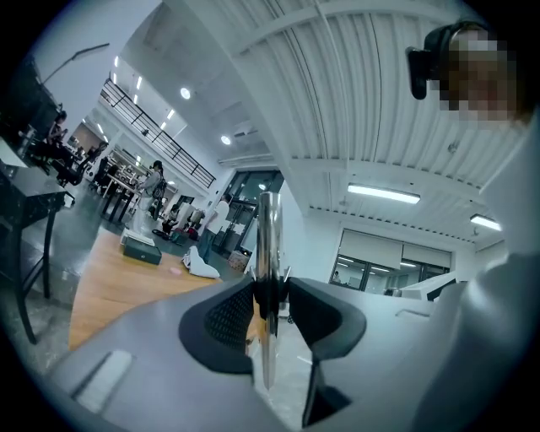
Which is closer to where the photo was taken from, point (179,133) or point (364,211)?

point (364,211)

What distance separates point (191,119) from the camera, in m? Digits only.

4.27

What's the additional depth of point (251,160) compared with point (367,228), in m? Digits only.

2.71

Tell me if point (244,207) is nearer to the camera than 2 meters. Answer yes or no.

no

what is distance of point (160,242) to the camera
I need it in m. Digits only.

2.40

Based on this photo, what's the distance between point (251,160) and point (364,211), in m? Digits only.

4.91

